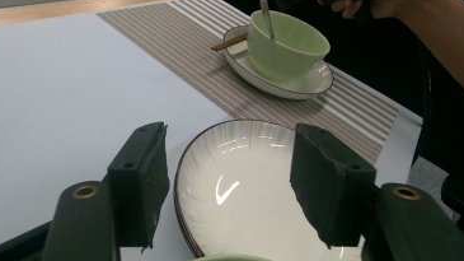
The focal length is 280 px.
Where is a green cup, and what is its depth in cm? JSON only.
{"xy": [284, 57], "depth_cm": 36.6}
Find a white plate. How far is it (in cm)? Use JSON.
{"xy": [308, 85], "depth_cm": 41.7}
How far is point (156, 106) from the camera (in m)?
0.32
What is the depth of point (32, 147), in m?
0.24
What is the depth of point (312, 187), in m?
0.09
